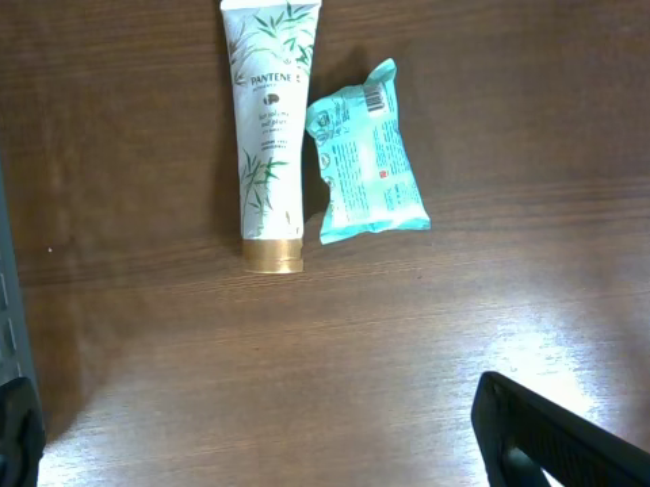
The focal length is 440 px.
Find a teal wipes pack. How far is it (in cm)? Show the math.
Pixel: (354, 127)
Opposite edges: (355, 87), (375, 232)
Span in pixels = sqrt((375 - 355)**2 + (232 - 87)**2) = 146 px
Physical span ~ 11.2 cm
Distance from the camera = focal length * physical span / span in pixels = 440 * 11.2 / 146 = 33.8 cm
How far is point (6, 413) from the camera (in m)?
0.083
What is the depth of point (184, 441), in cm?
40.8
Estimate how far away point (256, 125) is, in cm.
33.0
